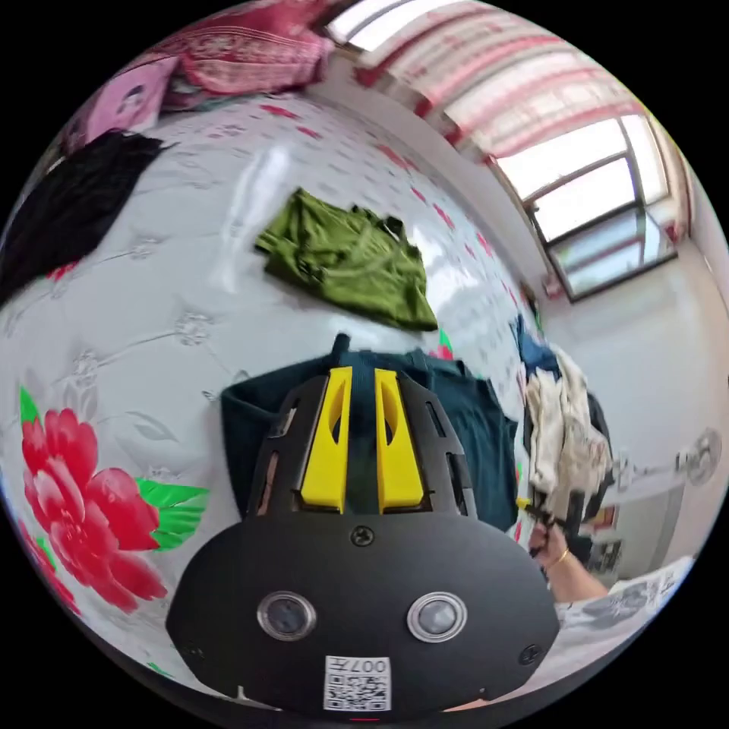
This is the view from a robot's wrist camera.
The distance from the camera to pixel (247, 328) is 0.181 m.
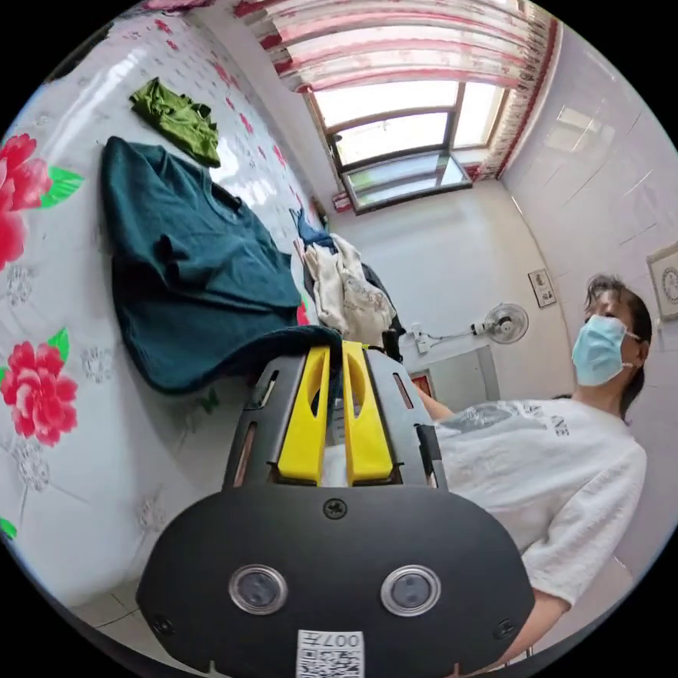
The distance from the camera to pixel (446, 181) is 2.010 m.
